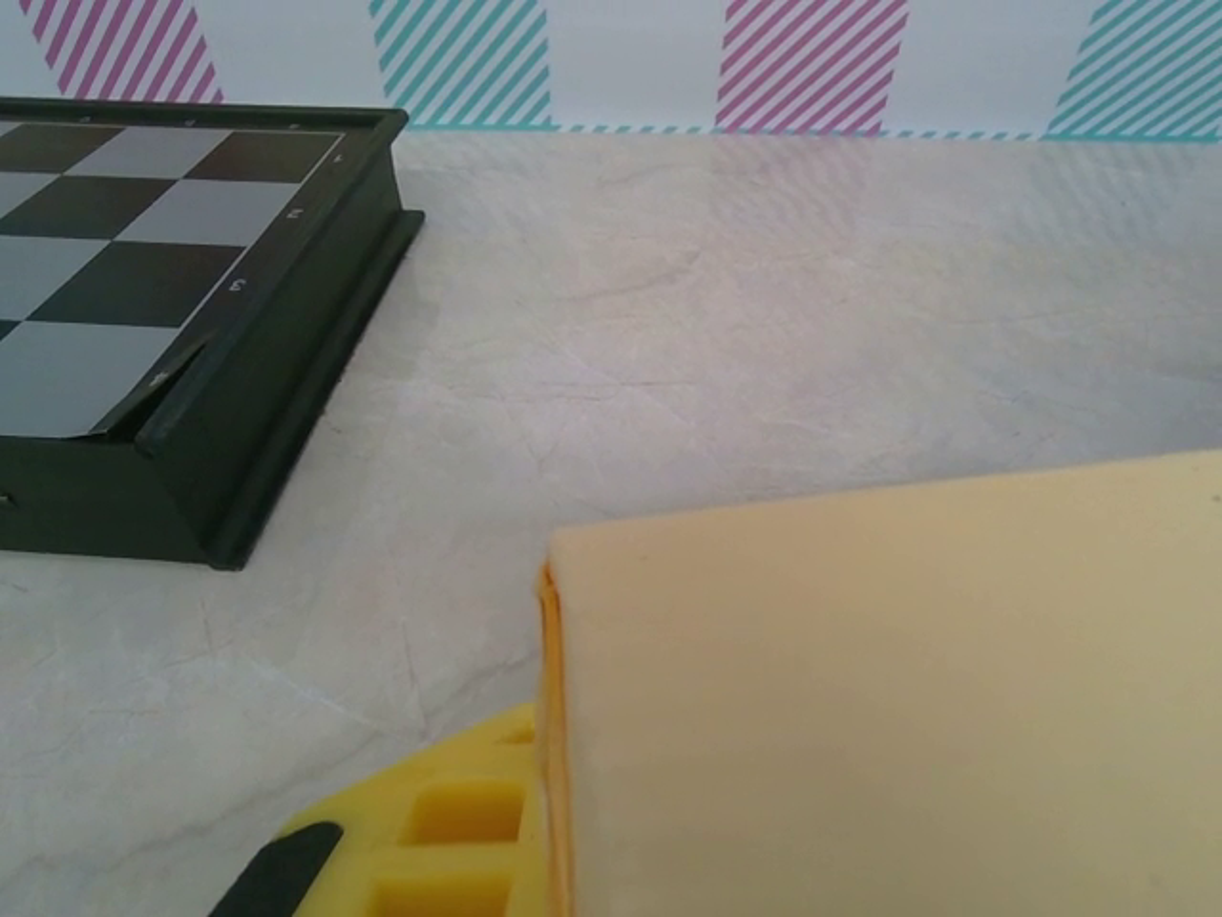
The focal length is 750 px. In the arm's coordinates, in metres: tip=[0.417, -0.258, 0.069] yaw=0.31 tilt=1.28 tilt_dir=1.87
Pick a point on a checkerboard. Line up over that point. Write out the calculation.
Checkerboard: at (134, 228)
Going straight down, the gripper lands at: (594, 889)
Error right in the image ~ -0.135 m
Error up in the image ~ 0.160 m
Image right, in the arm's axes = (cos(yaw), sin(yaw)) = (cos(0.31), sin(0.31)) = (0.952, 0.305)
Image up, in the arm's axes = (-sin(yaw), cos(yaw)) = (-0.305, 0.952)
Move = error right * image right + error up * image up = -0.135 * (0.952, 0.305) + 0.160 * (-0.305, 0.952) = (-0.177, 0.111) m
New position = tip + move = (0.417, -0.258) + (-0.177, 0.111) = (0.240, -0.147) m
Distance to move = sqrt((-0.177)**2 + 0.111**2) = 0.209 m
Lined up before moving (within 0.02 m)? 0.209 >= 0.02, so no
